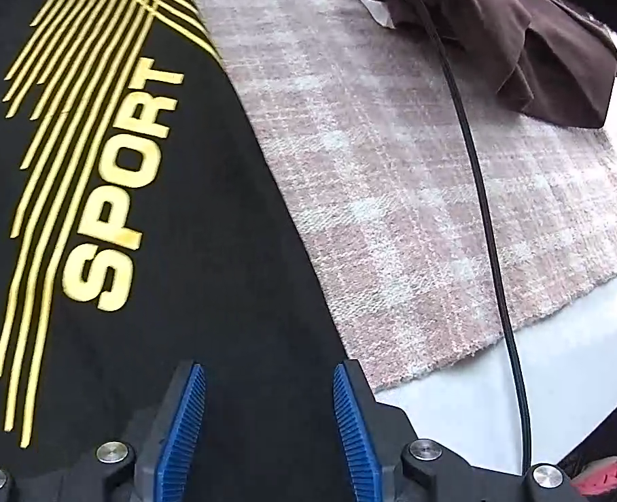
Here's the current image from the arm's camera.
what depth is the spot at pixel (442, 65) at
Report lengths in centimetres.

24 cm

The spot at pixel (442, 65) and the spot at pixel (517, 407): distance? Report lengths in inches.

8 in

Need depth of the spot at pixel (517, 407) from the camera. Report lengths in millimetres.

162 mm

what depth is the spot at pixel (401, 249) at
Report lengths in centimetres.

17 cm

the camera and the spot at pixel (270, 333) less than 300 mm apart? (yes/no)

Yes

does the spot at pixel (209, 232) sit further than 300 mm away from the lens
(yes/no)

No

